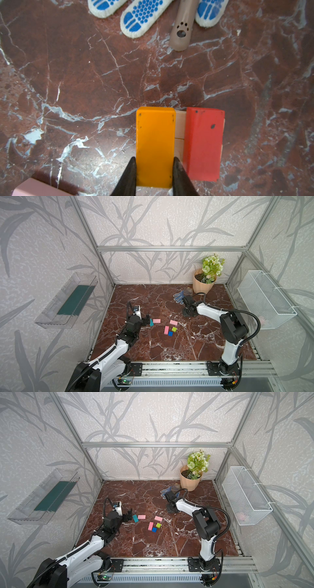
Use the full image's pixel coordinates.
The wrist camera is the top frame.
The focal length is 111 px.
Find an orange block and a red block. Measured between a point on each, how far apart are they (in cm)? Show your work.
Orange block: at (155, 141), depth ≈ 8.2 cm
Red block: at (203, 142), depth ≈ 9.8 cm
Gap across the image ≈ 4.4 cm
Depth gap = 9.8 − 8.2 = 1.6 cm
Distance = √(gap across the image² + depth gap²) = √(4.4² + 1.6²) = 4.7 cm
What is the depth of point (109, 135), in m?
0.12
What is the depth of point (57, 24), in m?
0.12
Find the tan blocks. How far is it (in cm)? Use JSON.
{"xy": [179, 132], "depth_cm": 11.2}
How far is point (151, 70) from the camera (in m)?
0.12
